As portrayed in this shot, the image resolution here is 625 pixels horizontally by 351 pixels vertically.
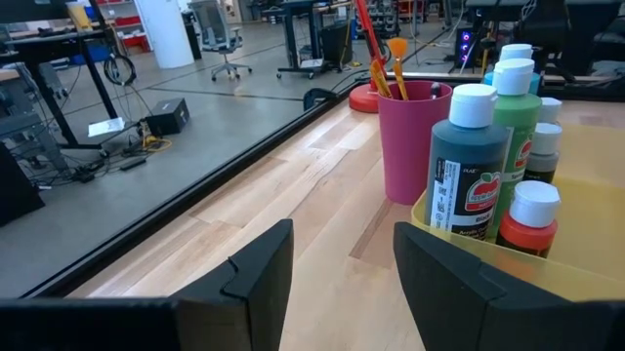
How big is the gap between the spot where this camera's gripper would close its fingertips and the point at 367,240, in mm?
225

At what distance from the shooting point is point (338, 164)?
18.36 inches

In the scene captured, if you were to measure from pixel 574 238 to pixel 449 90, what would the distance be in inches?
7.46

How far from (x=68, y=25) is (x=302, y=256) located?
9.068 feet

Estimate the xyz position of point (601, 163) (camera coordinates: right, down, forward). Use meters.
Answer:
(0.330, -0.018, 0.362)

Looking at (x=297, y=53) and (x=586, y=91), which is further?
(x=297, y=53)

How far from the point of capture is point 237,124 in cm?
262.5

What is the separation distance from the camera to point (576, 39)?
0.776m

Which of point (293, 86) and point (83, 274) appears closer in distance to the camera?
point (83, 274)

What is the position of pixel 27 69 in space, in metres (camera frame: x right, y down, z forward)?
(-2.020, -0.769, 2.201)

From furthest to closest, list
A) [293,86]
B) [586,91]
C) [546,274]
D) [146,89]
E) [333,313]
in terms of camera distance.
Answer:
1. [146,89]
2. [293,86]
3. [586,91]
4. [333,313]
5. [546,274]

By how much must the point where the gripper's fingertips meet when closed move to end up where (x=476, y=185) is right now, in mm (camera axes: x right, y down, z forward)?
(99, -14, 105)

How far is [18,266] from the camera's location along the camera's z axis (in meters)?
1.548

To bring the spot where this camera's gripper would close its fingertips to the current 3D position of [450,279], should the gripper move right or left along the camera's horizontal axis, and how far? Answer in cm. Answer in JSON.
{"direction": "right", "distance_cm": 2.0}

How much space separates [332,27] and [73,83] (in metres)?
2.996

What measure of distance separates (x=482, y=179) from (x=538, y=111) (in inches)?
3.72

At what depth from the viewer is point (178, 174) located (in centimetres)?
207.7

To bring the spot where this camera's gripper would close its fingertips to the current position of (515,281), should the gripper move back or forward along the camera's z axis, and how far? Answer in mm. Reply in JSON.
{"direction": "back", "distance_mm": 45}

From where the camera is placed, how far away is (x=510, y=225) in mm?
219

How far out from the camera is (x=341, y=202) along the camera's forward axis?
38.8 centimetres

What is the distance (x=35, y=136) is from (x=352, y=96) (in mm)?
2413

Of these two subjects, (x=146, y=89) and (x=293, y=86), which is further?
(x=146, y=89)

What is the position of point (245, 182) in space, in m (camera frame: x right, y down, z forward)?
(-0.099, 0.005, 0.451)

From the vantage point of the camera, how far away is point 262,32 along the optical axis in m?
5.404

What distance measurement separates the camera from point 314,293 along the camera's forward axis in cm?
27.3

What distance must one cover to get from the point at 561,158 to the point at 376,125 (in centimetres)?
27.6

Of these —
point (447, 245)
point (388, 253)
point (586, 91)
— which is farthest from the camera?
point (586, 91)
